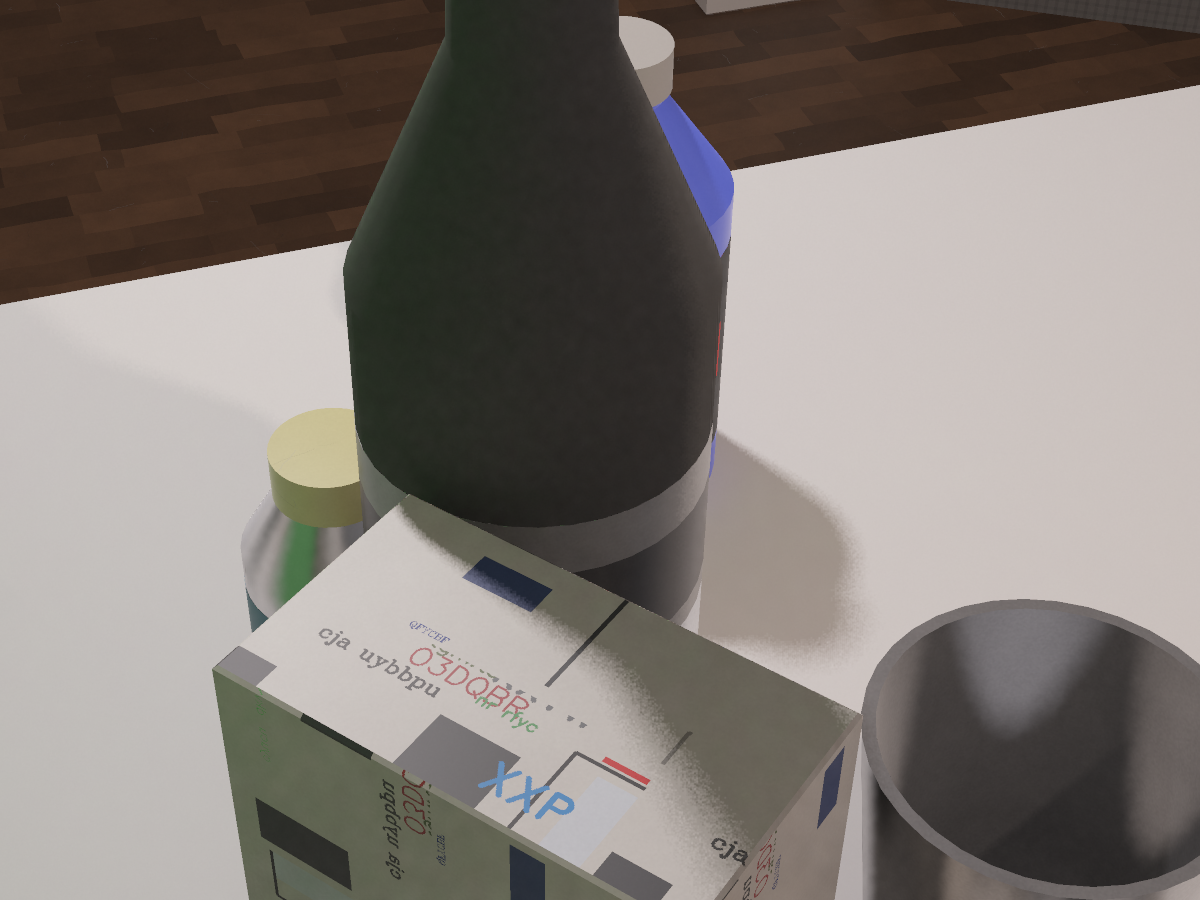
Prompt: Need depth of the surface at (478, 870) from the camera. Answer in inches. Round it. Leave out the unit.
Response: 13

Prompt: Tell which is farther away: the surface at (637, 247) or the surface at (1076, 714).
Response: surface at (1076, 714)

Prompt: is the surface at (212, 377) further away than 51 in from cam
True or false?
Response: false

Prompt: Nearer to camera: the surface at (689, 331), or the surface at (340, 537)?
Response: surface at (689, 331)

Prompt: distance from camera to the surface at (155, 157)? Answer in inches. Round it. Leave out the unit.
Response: 90

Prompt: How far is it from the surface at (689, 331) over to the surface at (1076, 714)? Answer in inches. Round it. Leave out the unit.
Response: 5

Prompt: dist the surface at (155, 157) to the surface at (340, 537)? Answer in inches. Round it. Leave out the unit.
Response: 75

